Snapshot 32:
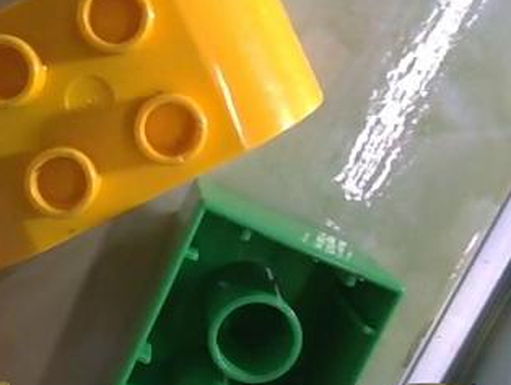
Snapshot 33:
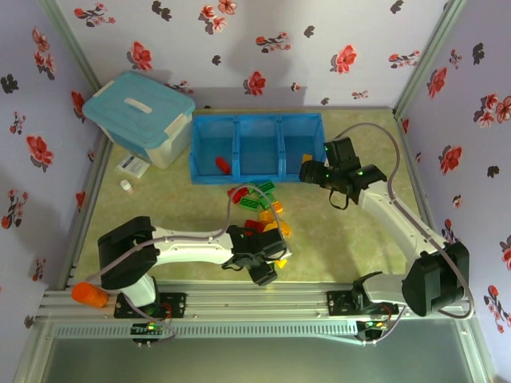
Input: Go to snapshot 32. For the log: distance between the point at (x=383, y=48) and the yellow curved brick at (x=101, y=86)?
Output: 4.9 cm
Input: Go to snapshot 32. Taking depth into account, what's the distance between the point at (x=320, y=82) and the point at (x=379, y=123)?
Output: 1.2 cm
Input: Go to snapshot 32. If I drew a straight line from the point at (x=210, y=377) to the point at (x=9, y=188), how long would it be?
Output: 4.3 cm
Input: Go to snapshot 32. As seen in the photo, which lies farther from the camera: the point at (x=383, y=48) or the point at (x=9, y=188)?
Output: The point at (x=383, y=48)
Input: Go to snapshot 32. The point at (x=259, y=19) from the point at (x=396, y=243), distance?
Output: 4.8 cm
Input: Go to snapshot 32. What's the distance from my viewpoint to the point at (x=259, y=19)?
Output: 8.8 cm
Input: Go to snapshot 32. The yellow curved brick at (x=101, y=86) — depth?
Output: 8.2 cm
